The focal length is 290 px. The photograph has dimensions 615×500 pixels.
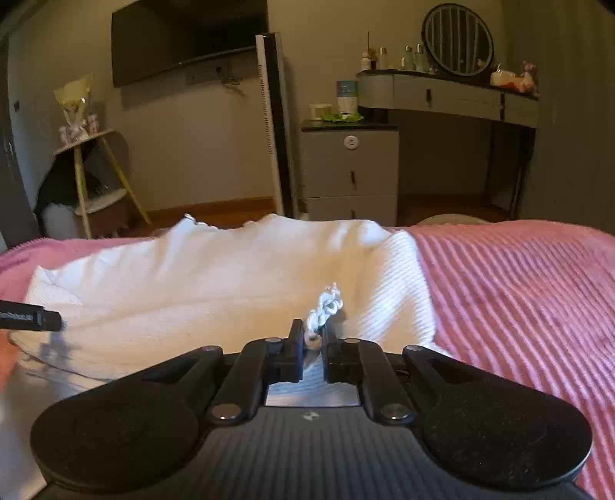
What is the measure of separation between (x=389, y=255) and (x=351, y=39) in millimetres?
1443

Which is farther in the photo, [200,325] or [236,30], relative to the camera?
[236,30]

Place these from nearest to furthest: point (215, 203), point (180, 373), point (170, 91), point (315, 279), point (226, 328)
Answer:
point (180, 373), point (226, 328), point (315, 279), point (170, 91), point (215, 203)

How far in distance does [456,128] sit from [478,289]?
5.111 ft

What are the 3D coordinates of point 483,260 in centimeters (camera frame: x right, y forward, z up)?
(17.9, 26.0, 0.1)

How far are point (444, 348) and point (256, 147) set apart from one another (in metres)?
1.60

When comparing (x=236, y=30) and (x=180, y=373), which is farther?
(x=236, y=30)

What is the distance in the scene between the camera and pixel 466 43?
1.04m

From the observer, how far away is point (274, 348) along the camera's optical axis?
0.10m

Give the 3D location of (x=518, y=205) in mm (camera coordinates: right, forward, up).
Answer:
(1141, 1262, 314)

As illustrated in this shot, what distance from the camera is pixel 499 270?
24.5 centimetres

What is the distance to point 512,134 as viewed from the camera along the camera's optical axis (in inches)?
47.63

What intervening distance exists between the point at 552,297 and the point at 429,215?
1.40 meters

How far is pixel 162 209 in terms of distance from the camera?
173.8cm

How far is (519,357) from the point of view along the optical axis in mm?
165

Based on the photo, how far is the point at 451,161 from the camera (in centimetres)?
150.1

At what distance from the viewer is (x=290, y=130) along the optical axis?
1.35 meters

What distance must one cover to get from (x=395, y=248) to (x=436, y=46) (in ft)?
4.97

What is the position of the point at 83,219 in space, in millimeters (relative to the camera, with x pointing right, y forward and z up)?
(-1312, 1261, 246)

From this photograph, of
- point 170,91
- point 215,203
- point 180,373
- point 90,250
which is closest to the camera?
point 180,373

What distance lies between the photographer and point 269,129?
48.29 inches

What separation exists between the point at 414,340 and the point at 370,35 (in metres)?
1.53

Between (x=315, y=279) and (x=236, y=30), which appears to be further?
(x=236, y=30)
